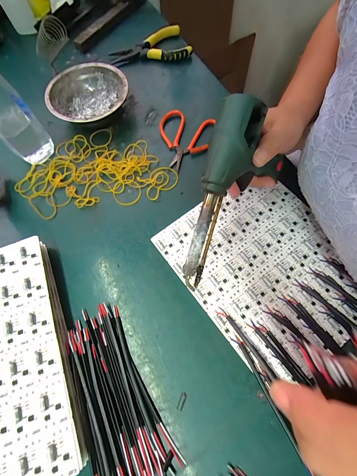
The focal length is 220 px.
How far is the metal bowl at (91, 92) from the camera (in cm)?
36.3
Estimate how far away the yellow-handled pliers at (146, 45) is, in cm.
41.4
